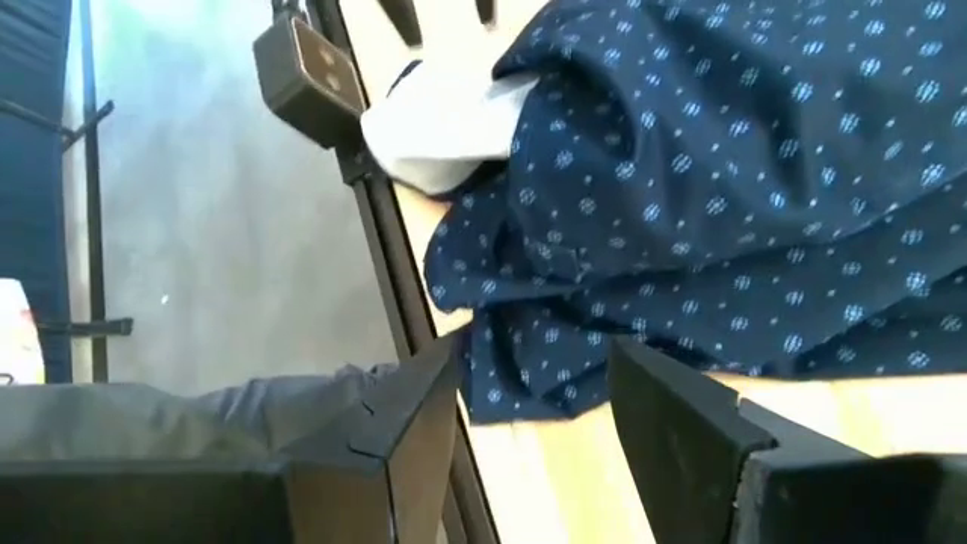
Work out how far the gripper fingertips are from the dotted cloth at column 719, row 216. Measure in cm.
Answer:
~6.6 centimetres
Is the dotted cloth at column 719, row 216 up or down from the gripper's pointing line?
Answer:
up
